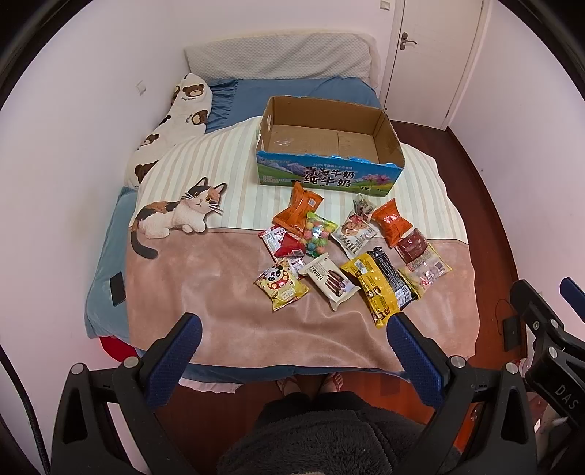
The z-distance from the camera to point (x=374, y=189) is 489 millimetres.
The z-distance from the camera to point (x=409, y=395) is 875 millimetres.
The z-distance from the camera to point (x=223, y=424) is 823 millimetres.
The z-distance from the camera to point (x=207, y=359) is 375 millimetres.
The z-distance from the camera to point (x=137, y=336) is 398 millimetres.
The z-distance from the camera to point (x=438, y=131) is 1801 millimetres.
